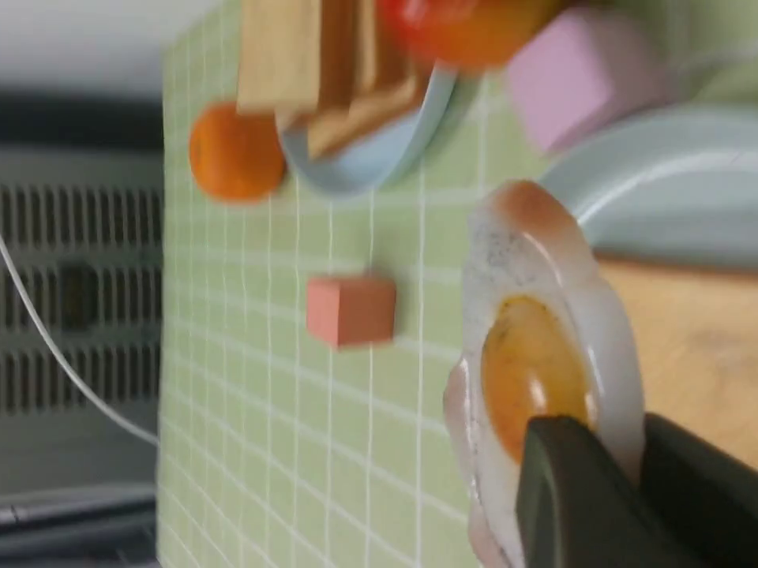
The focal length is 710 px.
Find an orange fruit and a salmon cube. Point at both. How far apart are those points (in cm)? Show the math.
Orange fruit: at (231, 155), depth ~ 47.4 cm
Salmon cube: at (350, 308), depth ~ 37.0 cm
Gap across the image ~ 12.4 cm
Depth gap = 47.4 - 37.0 = 10.4 cm
Straight-line distance = sqrt(gap across the image**2 + depth gap**2) = sqrt(12.4**2 + 10.4**2) = 16.2 cm
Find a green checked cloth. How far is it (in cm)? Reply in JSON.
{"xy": [266, 394], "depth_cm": 54.3}
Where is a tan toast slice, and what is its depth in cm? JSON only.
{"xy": [717, 347], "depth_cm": 18.3}
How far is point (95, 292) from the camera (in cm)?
94.0
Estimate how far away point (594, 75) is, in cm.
21.9
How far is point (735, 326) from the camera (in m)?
0.178
